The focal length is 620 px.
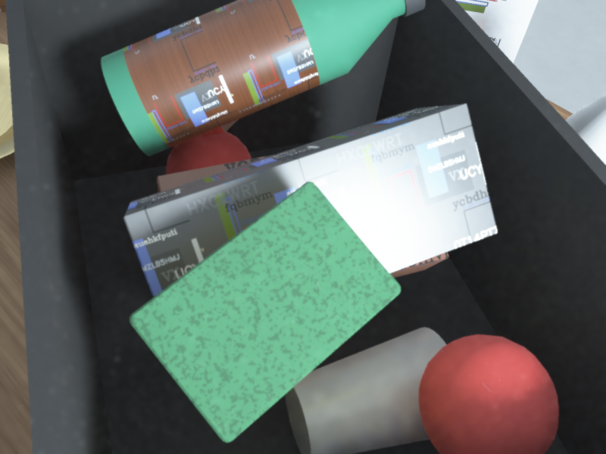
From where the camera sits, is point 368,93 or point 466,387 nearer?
point 466,387

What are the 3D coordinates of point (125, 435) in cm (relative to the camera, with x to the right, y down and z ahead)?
(-11.1, 13.1, 38.6)

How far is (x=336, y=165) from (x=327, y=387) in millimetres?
128

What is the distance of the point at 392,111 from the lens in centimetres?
55.1

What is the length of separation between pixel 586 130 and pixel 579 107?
1692 mm

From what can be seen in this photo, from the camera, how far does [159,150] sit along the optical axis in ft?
1.32

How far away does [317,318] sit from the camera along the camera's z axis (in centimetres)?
27.4

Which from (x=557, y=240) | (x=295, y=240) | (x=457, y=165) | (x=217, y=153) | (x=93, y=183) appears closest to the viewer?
(x=295, y=240)

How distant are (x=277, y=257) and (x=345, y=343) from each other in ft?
0.60

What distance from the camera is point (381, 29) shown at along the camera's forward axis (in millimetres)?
398

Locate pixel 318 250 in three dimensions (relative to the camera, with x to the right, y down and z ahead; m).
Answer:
(0.007, 0.011, 0.282)

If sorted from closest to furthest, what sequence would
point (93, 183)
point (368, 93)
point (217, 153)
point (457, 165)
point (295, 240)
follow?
point (295, 240) < point (457, 165) < point (217, 153) < point (93, 183) < point (368, 93)

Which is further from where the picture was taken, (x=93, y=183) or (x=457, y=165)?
(x=93, y=183)

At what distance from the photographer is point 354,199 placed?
1.084 feet

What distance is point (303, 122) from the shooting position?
56.1 centimetres

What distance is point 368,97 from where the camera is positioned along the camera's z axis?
22.20 inches

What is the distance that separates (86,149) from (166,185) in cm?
15.6

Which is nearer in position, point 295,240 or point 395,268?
point 295,240

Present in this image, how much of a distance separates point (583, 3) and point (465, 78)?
2278mm

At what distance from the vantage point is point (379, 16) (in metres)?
0.39

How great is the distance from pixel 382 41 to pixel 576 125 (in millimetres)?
185

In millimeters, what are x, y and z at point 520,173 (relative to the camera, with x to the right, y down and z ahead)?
(139, -34, 394)

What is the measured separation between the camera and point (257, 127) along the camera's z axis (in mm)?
547
